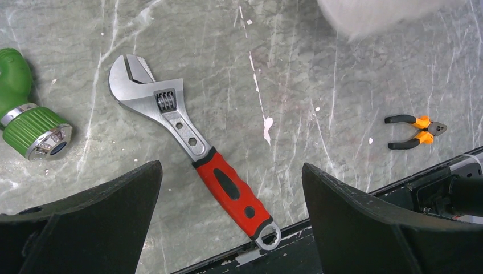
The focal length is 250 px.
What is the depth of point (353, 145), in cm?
35.3
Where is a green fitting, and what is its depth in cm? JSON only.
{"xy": [37, 131], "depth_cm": 18.1}
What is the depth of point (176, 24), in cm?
26.6
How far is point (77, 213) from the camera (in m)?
0.072
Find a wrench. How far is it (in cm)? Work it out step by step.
Position in the image: (153, 98)
Endpoints: (118, 57), (266, 210)
Size in the image = √((266 − 118)² + (210 − 57)²) = 213 px
Real size ≈ 21.8 cm
Depth = focal length × real size ÷ size in the image = 250 × 21.8 ÷ 213 = 25.6 cm
